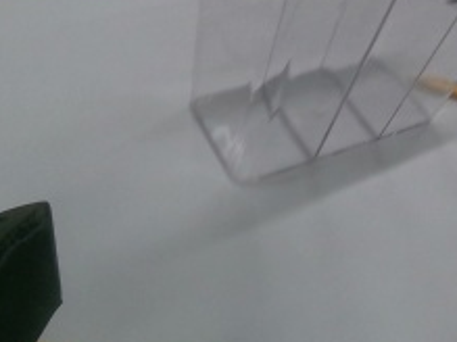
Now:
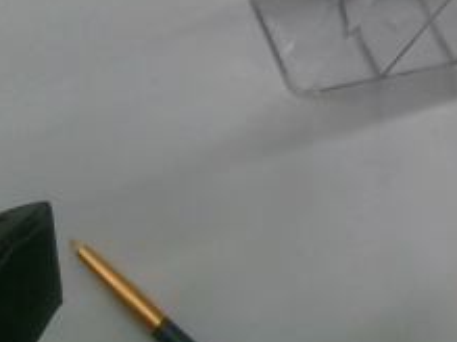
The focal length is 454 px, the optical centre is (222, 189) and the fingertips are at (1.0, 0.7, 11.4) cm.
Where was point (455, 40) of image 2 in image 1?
[376, 119]
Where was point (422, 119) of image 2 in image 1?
[358, 191]
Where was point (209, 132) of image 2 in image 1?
[162, 226]
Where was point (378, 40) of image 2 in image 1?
[301, 128]
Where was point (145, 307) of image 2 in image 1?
out of view
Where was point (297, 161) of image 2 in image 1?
[246, 243]
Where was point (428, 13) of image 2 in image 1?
[339, 100]
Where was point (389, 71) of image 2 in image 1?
[319, 152]
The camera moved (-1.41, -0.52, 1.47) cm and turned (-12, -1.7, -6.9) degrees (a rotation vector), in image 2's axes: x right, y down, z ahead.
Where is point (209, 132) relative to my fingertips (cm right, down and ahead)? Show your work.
Match in image 1: (162, 226)
Lens distortion: small
Without the rotation = (162, 226) rotated by (12, 1.7, 6.9) degrees = (177, 124)
Parallax in x = 177 - 209 = -32 px
Pixels from centre = 177 - 222 = -45 px
Depth = (focal length * move right - pixels from centre * move ahead) / parallax = (454 * (-1.41) - (-45) * 1.47) / (-32) = (-640.14 - (-66.15)) / (-32) = -573.99 / (-32) = 17.9 cm
Right of the camera = (x - centre x) * depth / focal length = (209 - 222) * 17.9 / 454 = -0.5 cm
Down from the camera = (y - centre y) * depth / focal length = (132 - 189) * 17.9 / 454 = -2.2 cm
From the fingertips = (right, down, depth) - fingertips = (-0.5, -2.2, 17.9) - (1.0, 0.7, 11.4) = (-1.5, -2.9, 6.5) cm
Between the fingers? no
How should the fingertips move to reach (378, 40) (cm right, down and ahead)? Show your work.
Match in image 1: (301, 128)
Lens distortion: small
Without the rotation = (301, 128) rotated by (12, 1.7, 6.9) degrees = (332, 38)
Parallax in x = 332 - 378 = -46 px
Pixels from centre = 332 - 222 = 110 px
Depth = (focal length * move right - pixels from centre * move ahead) / parallax = (454 * (-1.41) - 110 * 1.47) / (-46) = (-640.14 - 161.7) / (-46) = -801.84 / (-46) = 17.4 cm
Right of the camera = (x - centre x) * depth / focal length = (378 - 222) * 17.4 / 454 = 6.0 cm
Down from the camera = (y - centre y) * depth / focal length = (40 - 189) * 17.4 / 454 = -5.7 cm
From the fingertips = (right, down, depth) - fingertips = (6.0, -5.7, 17.4) - (1.0, 0.7, 11.4) = (5.0, -6.4, 6.0) cm
Between the fingers? no
